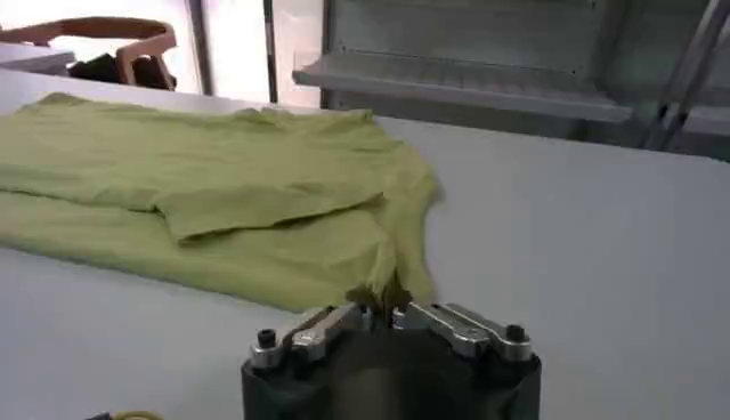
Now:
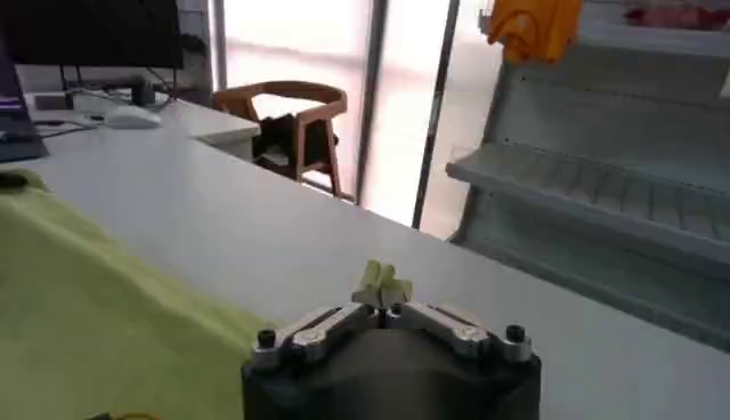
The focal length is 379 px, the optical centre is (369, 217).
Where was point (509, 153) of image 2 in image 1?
[348, 58]
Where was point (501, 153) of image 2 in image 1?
[342, 59]
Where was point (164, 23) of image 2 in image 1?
out of view
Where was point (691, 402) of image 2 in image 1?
[477, 153]
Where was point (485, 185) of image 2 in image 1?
[331, 85]
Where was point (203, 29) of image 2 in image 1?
out of view
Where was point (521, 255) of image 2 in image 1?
hidden
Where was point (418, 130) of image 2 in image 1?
[259, 56]
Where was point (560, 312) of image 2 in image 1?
[394, 129]
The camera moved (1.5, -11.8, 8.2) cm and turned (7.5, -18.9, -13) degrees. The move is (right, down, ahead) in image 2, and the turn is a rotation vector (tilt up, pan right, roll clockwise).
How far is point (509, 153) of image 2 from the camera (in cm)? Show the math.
Same point in image 1: (348, 58)
Lens distortion: small
With the camera's turn undone = (348, 58) rotated by (-7.5, 18.9, 13) degrees = (505, 121)
Disparity in y = 121 - 153 = -32 px
Pixels from centre = 121 - 217 = -96 px
Depth = (focal length × move down - pixels from centre × move ahead) / disparity = (379 × (-11.8) - (-96) × 8.2) / (-32) = (-4472.2 - (-787.2)) / (-32) = -3685 / (-32) = 115.2 cm
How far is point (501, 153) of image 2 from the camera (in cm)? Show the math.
Same point in image 1: (342, 59)
Lens distortion: small
With the camera's turn undone = (342, 59) rotated by (-7.5, 18.9, 13) degrees = (498, 121)
Disparity in y = 121 - 153 = -32 px
Pixels from centre = 121 - 217 = -96 px
Depth = (focal length × move down - pixels from centre × move ahead) / disparity = (379 × (-11.8) - (-96) × 8.2) / (-32) = (-4472.2 - (-787.2)) / (-32) = -3685 / (-32) = 115.2 cm
